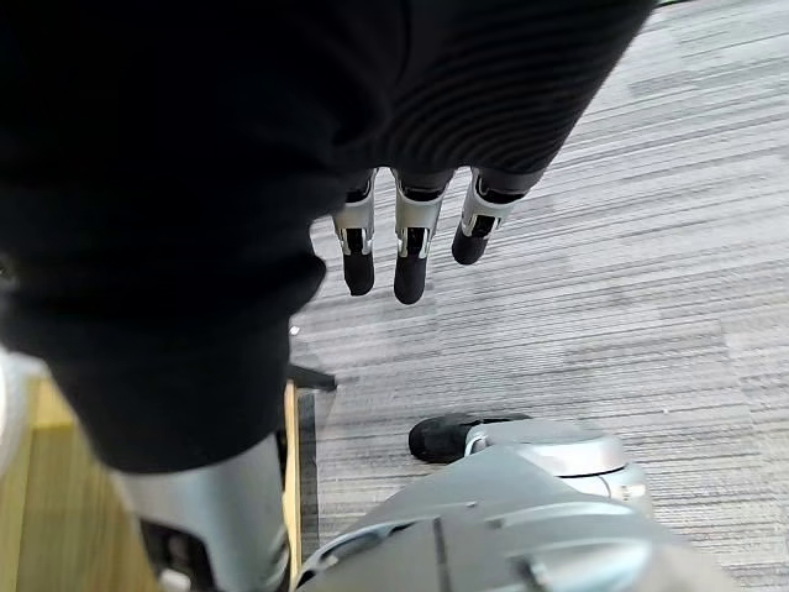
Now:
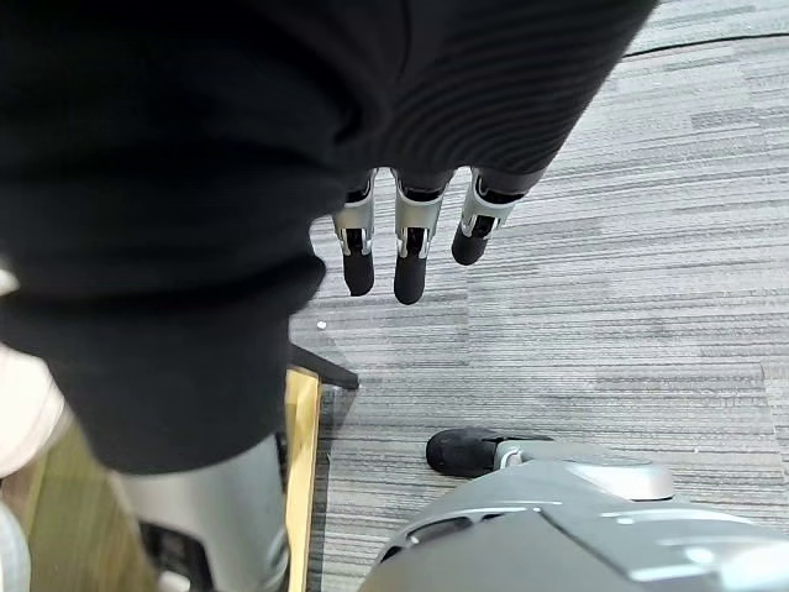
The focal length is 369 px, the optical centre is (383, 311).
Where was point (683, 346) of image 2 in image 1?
[643, 311]
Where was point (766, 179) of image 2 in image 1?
[707, 140]
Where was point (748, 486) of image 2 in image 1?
[720, 439]
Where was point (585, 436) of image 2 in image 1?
[559, 409]
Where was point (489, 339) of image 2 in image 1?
[458, 326]
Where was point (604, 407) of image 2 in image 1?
[574, 379]
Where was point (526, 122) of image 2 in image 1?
on the gripper
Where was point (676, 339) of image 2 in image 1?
[636, 305]
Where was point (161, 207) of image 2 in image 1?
on the gripper
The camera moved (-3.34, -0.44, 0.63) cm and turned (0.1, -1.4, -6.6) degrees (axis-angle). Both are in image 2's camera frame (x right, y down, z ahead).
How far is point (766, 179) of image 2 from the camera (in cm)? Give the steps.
Match in image 1: (707, 140)
Lens distortion: too large to triangulate
Estimated depth: about 49.6 cm
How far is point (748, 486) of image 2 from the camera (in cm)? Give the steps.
Match in image 1: (720, 439)
Lens distortion: too large to triangulate
Estimated depth: about 41.9 cm
